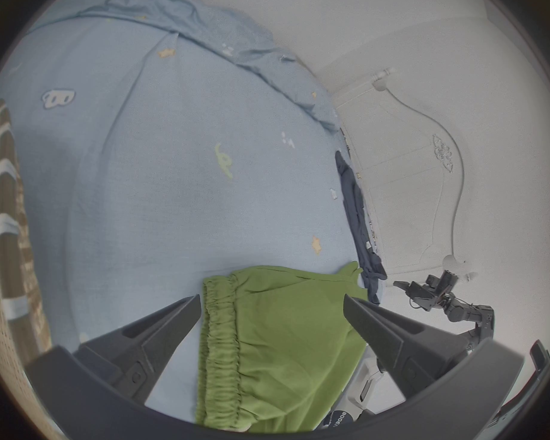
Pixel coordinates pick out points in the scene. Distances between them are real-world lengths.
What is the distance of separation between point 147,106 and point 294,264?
11.64 inches

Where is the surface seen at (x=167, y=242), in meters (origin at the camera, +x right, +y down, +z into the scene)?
(-0.096, 0.020, 0.121)

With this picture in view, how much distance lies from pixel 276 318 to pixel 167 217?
147mm

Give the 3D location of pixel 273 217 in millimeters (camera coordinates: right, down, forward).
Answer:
(-1, -4, 235)

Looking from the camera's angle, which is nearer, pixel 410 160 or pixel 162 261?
pixel 162 261

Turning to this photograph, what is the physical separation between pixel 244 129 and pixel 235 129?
23mm

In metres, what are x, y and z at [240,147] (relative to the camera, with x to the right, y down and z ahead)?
(-0.052, -0.110, 0.220)

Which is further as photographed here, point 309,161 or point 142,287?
point 309,161

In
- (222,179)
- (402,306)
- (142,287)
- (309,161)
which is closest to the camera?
(142,287)

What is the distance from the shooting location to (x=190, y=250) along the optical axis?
135mm

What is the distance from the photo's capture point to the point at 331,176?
496 mm

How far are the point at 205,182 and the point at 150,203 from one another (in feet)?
0.213

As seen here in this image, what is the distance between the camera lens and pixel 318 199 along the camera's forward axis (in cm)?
37.2

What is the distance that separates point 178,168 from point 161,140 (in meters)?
0.039

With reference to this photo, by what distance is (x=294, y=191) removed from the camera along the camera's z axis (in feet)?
0.980

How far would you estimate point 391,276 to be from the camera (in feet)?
2.520

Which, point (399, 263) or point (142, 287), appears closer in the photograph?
point (142, 287)

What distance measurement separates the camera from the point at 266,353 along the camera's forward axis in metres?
0.122

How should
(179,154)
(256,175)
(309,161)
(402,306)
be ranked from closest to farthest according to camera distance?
1. (179,154)
2. (256,175)
3. (309,161)
4. (402,306)

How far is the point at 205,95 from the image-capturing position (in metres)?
0.191

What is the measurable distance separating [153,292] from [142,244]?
1.60 inches

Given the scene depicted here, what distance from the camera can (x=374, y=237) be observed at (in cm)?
82.3

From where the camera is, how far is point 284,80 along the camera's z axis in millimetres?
388
